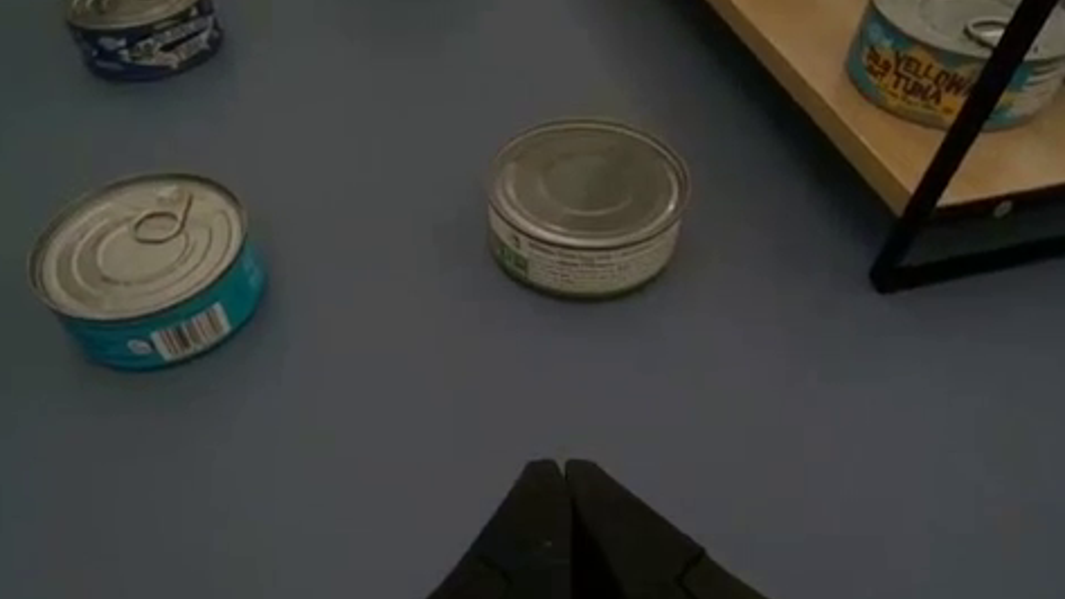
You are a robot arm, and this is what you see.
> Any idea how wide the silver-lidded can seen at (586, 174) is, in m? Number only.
0.079
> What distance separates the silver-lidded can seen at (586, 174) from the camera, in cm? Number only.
31.2
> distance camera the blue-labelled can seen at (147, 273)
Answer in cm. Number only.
28.6
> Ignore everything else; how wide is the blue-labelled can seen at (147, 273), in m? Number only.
0.078
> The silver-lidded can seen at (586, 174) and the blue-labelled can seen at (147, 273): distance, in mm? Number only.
183
